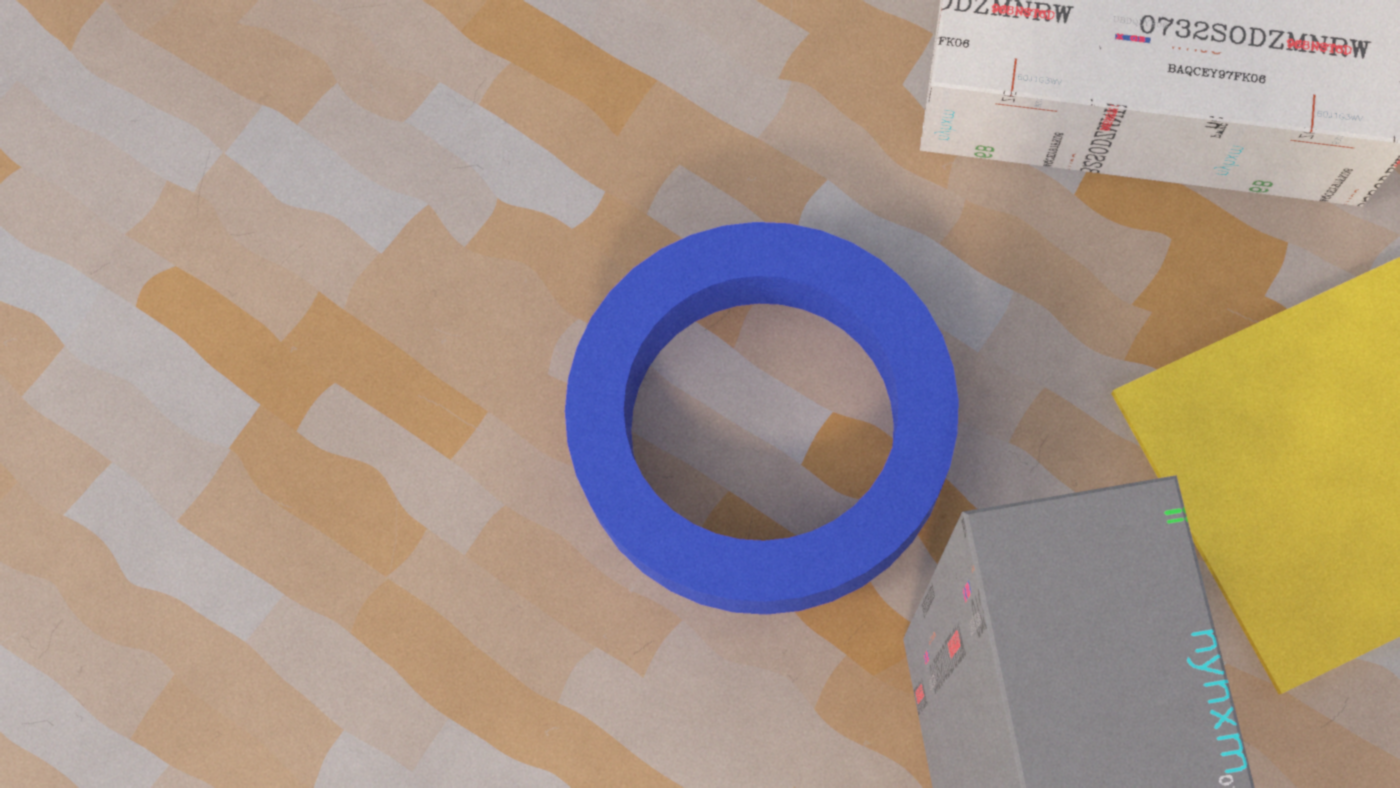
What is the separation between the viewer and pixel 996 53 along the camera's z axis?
1.536 ft

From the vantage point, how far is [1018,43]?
469 millimetres

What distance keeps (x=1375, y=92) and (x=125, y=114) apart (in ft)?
1.215

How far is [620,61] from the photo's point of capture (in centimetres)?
52.4

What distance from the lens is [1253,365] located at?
48.3 centimetres

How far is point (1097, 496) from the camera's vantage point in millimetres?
304

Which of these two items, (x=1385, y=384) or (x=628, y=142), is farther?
(x=628, y=142)

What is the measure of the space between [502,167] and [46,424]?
0.156 m

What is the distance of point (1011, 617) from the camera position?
0.299 m

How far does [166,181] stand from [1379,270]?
364mm

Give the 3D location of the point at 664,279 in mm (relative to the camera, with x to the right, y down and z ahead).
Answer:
(-10, -32, 477)

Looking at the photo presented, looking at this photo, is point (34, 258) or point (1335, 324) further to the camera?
point (34, 258)

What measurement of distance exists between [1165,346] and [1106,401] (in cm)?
2.4

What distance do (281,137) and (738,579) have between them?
0.666ft

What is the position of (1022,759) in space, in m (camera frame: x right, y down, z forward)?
(0.056, 0.063, 0.292)

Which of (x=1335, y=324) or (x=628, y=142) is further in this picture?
(x=628, y=142)

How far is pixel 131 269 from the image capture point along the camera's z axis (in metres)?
0.513

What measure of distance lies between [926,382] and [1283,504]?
4.19 inches

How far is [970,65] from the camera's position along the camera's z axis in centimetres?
46.8

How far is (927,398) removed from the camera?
46.4cm

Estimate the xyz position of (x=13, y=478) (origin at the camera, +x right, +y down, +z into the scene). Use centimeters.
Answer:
(-20.2, 2.5, 49.7)
